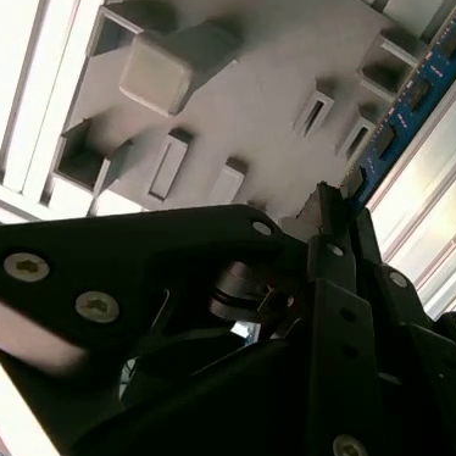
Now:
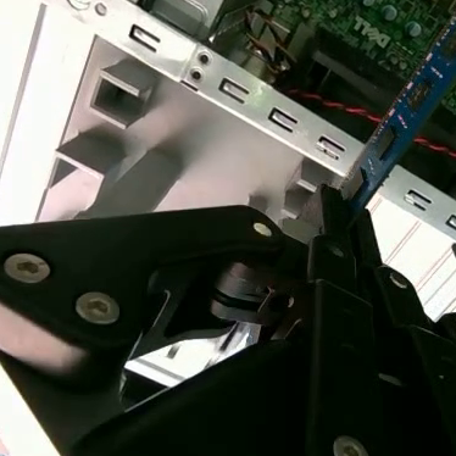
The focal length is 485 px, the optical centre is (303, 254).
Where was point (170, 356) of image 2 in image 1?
hidden
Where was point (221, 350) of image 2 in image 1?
hidden
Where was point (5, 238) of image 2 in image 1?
on the gripper
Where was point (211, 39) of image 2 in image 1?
out of view
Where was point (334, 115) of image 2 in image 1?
out of view
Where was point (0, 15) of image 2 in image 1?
out of view
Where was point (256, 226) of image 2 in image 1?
on the gripper
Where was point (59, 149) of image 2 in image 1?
[106, 7]
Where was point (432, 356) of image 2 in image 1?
on the gripper
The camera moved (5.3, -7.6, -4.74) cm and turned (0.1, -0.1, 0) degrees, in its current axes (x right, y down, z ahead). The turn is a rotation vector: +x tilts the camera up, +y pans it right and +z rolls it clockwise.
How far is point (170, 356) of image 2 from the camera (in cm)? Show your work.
In image 1: hidden, so can't triangulate
Estimated depth ≈ 49.2 cm
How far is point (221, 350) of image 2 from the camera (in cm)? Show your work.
In image 1: hidden, so can't triangulate
Estimated depth ≈ 46.2 cm
